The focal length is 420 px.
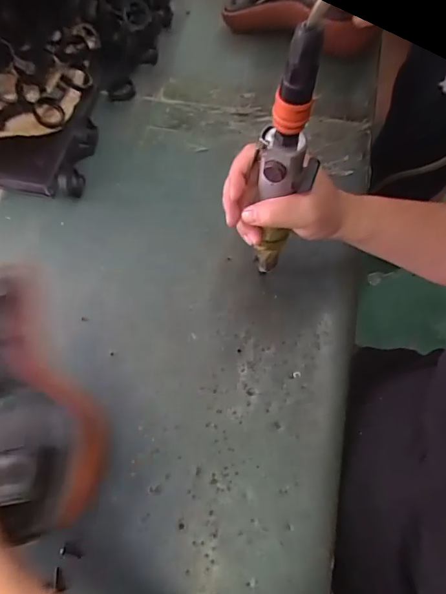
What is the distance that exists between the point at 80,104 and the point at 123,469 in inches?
20.26

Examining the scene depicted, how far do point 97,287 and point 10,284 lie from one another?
5.29 inches

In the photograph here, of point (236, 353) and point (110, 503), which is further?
point (236, 353)

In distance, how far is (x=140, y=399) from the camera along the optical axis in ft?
1.59

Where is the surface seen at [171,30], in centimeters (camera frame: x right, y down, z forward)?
(-8.4, -43.4, 69.2)

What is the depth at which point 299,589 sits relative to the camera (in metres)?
0.41

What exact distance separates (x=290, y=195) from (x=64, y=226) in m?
0.34

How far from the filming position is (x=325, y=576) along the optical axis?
41.1 centimetres

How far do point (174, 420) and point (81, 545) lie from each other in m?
0.15

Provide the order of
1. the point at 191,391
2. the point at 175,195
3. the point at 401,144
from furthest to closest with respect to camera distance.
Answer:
the point at 401,144, the point at 175,195, the point at 191,391

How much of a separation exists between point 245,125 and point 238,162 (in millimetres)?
271

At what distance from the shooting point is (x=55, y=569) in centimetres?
41.8

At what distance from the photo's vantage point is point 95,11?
0.62 m

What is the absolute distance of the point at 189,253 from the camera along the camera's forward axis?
1.802 feet

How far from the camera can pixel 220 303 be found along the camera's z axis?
1.721 ft

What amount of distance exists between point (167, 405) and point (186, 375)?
0.04 m

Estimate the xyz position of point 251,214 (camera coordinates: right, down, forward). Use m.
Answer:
(0.027, -0.076, 0.393)

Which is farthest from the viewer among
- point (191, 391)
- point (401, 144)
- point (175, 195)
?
point (401, 144)

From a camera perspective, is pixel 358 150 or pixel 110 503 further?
pixel 358 150

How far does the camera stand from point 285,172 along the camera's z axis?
13.91 inches

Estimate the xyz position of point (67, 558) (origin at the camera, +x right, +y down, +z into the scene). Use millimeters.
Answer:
(-154, 258, 419)

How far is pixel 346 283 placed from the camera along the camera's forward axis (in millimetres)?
515

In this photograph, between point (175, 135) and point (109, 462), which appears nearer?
point (109, 462)
